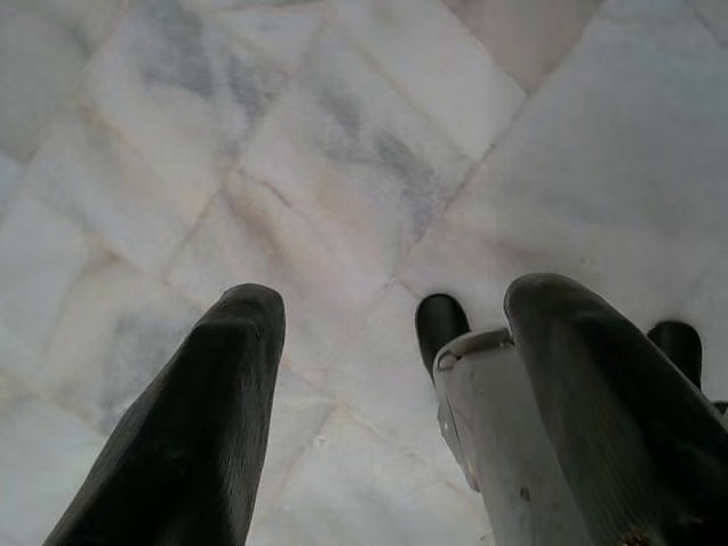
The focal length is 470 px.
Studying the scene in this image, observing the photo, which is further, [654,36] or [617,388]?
[654,36]

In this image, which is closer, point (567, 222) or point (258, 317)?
point (258, 317)

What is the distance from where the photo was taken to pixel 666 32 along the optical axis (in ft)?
1.968

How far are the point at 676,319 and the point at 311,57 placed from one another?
0.606 metres

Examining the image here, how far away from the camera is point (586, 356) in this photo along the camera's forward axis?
71 mm

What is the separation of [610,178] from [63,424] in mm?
869

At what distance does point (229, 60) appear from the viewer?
2.130ft

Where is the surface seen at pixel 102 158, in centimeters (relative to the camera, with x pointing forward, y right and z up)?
(67.5, -38.9, 16.6)

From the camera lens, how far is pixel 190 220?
26.22 inches

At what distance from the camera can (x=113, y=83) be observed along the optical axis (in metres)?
0.669

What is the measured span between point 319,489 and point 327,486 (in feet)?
0.043

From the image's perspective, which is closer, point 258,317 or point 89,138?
point 258,317

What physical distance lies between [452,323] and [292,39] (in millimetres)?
446

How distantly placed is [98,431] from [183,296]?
0.251 meters

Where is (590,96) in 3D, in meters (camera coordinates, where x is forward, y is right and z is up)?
(0.610, 0.293, 0.232)

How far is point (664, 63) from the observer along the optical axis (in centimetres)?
60.1

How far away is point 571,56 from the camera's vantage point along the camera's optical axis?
2.000 feet

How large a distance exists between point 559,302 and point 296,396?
24.41 inches

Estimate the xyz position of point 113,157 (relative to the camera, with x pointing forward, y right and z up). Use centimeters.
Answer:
(67.3, -37.3, 16.7)

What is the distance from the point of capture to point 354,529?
2.190 ft

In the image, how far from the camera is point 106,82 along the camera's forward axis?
670 millimetres
